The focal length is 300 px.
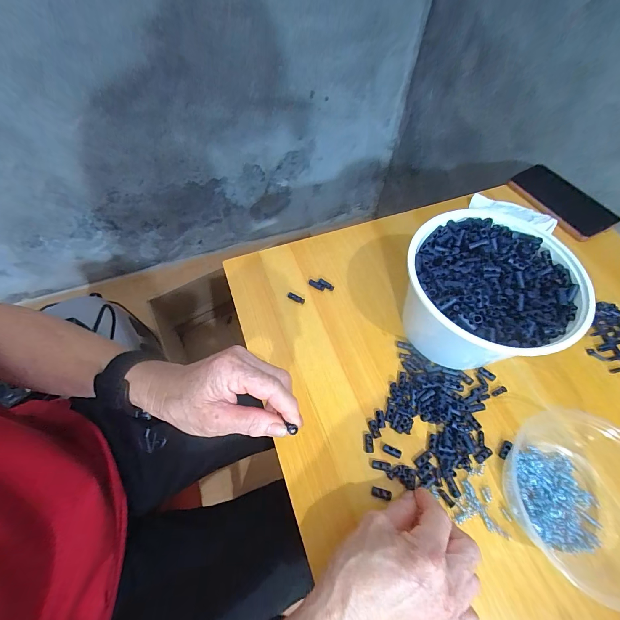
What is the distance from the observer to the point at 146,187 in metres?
0.825

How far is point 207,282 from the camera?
0.818 m

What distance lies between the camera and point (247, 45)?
69.6 centimetres

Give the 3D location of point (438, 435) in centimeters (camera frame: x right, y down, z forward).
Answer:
(13.5, 13.2, 31.9)

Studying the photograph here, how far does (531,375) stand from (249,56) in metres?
0.864

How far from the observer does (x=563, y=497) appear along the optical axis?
0.942 ft

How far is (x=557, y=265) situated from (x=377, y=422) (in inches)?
9.62

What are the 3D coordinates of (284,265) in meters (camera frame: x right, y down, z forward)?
(-0.037, -0.063, 0.431)

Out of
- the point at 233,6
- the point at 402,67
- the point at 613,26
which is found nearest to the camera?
the point at 613,26

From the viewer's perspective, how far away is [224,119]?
0.777 m

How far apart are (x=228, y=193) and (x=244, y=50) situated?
346 mm

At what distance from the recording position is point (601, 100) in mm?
442

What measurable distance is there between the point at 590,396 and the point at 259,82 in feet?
2.974

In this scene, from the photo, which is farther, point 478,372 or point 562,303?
point 478,372

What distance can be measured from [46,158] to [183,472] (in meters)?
0.769

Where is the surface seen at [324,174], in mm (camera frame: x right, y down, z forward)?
(49, -443, 987)

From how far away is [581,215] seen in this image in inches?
18.40

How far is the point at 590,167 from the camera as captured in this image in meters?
0.491

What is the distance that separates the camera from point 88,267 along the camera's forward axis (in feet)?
3.162

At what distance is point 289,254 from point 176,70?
557 mm

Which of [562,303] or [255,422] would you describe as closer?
[255,422]

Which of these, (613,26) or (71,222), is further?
(71,222)

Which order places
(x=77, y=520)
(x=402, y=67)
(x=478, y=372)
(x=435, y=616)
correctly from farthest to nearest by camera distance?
(x=402, y=67) → (x=478, y=372) → (x=77, y=520) → (x=435, y=616)
